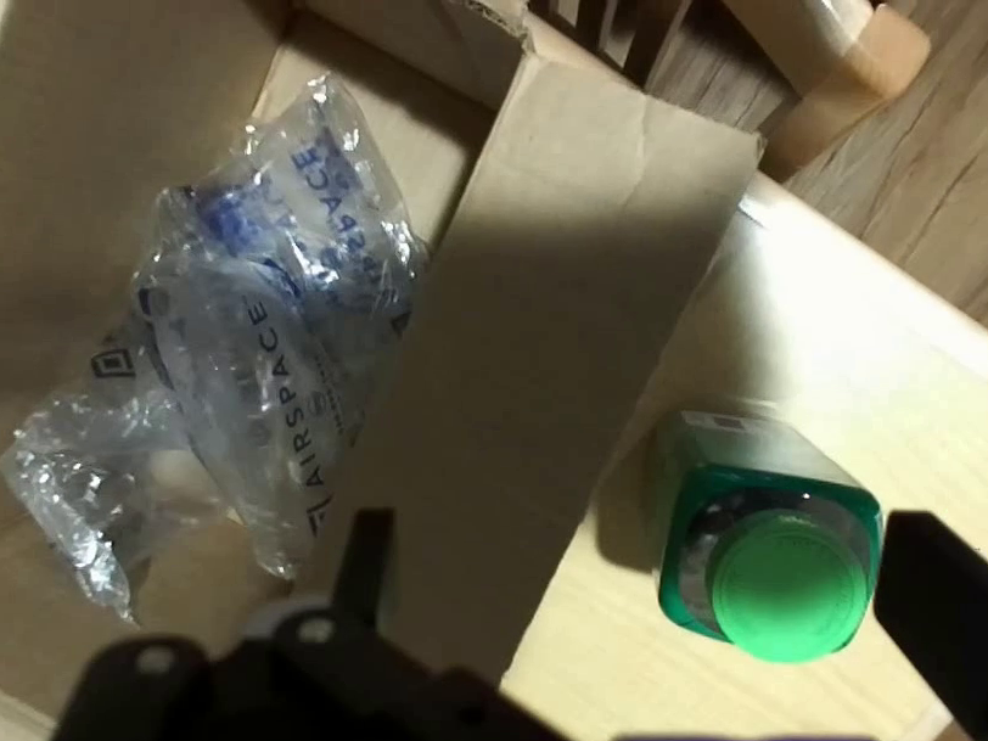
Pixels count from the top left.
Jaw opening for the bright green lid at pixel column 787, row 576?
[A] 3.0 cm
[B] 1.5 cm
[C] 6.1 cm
[C] 6.1 cm
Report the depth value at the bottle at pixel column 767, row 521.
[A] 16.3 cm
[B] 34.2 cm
[B] 34.2 cm
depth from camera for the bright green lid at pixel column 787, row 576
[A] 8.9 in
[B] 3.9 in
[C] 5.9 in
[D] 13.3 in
[D] 13.3 in
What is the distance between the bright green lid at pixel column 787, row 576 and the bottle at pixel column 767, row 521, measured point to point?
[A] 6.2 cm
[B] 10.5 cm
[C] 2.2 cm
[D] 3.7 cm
[C] 2.2 cm
